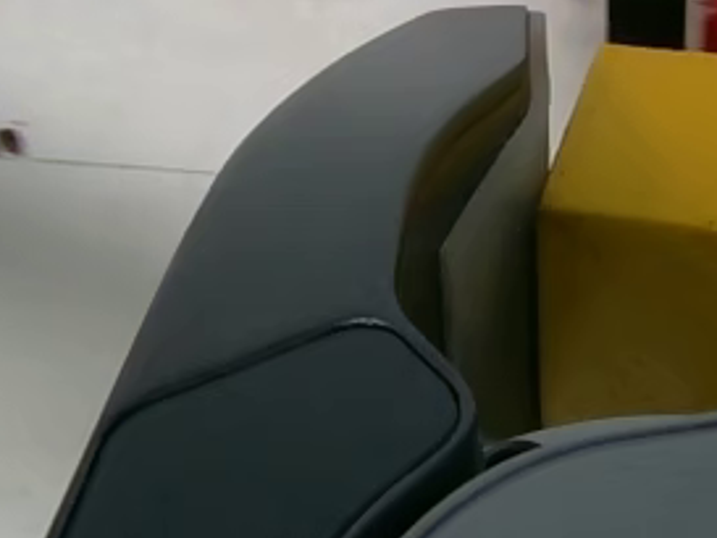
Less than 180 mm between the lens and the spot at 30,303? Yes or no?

no

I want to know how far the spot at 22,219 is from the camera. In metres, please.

approx. 0.310 m

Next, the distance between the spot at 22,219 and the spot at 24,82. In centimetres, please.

approx. 4.5 cm

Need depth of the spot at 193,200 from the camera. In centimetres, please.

approx. 28.7 cm

